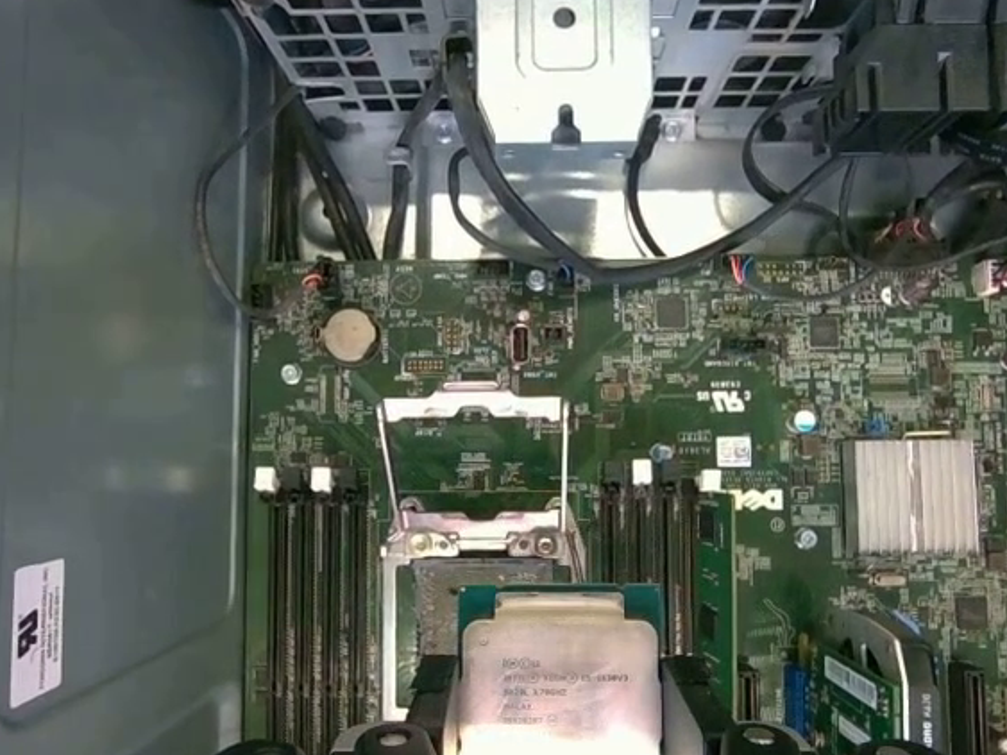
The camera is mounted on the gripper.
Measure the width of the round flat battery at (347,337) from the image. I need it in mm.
approximately 22 millimeters
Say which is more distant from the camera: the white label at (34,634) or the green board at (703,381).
the green board
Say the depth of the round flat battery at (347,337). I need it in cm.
approximately 26.7 centimeters
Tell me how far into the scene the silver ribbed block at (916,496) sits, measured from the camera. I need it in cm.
approximately 25.5 centimeters
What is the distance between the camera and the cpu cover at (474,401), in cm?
approximately 22.2 centimeters
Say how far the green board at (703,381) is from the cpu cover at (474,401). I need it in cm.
approximately 9.7 centimeters
